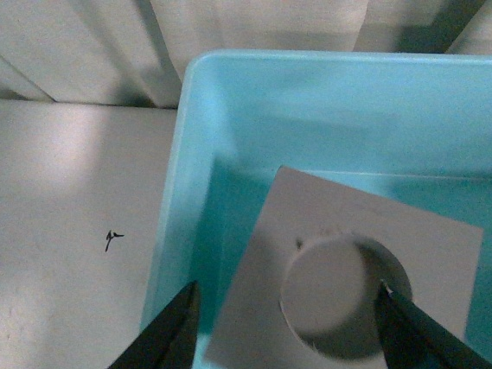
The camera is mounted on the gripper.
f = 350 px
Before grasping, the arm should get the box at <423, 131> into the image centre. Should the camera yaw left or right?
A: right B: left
A
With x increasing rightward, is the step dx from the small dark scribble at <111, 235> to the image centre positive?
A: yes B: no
A
